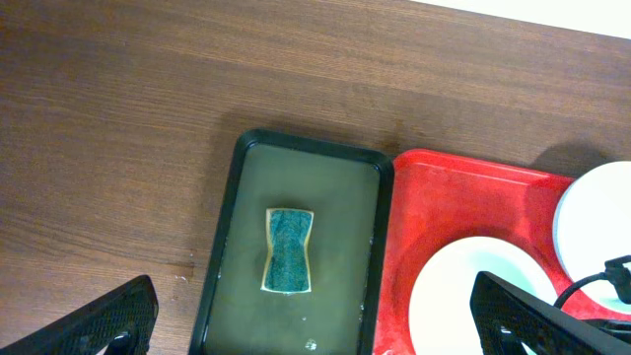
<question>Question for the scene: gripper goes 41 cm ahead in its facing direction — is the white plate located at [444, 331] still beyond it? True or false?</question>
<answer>False</answer>
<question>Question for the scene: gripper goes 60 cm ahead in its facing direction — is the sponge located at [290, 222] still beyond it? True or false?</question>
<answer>False</answer>
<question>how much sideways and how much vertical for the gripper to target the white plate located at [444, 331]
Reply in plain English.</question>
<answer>15.2 cm to the right and 25.8 cm down should do it.</answer>
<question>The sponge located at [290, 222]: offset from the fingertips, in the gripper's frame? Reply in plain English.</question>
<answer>Using the gripper's own axes, the move from the fingertips to the sponge located at [290, 222] is 3.0 cm to the left, 13.2 cm down and 23.3 cm forward.</answer>
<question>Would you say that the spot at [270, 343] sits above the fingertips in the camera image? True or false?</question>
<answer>False.</answer>
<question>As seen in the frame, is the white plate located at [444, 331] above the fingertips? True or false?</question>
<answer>False.</answer>
